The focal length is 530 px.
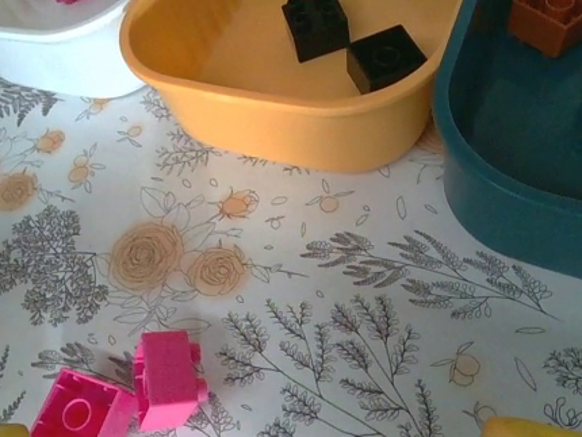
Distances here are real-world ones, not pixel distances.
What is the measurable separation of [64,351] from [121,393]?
5.8cm

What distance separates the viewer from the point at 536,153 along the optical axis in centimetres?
26.0

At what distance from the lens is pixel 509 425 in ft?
0.284

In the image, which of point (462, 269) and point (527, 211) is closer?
point (527, 211)

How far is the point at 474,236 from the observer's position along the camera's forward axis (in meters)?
0.232

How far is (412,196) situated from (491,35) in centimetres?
10.1

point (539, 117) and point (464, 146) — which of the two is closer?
point (464, 146)

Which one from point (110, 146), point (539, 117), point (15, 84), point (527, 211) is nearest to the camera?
point (527, 211)

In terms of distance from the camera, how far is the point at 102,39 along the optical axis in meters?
0.286

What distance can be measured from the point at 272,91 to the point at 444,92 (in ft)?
0.425

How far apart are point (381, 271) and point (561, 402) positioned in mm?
87

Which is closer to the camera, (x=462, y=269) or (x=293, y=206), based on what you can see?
(x=462, y=269)

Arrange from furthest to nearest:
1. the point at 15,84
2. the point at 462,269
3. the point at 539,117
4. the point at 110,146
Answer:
the point at 15,84 → the point at 110,146 → the point at 539,117 → the point at 462,269

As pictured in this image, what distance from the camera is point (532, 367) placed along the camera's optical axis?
0.701ft

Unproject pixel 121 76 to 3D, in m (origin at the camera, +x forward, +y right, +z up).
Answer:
(0.317, -0.103, 0.086)

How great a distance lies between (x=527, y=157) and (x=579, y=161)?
0.073 feet

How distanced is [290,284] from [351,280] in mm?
28

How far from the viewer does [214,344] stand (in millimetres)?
239

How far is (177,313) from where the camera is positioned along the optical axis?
0.820 feet

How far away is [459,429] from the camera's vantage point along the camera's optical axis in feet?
0.673

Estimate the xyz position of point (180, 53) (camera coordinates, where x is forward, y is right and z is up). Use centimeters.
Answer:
(30.7, -6.4, 9.5)

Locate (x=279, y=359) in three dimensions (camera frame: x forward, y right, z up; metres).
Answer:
(0.231, -0.005, -0.062)

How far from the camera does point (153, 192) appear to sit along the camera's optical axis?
29.1cm
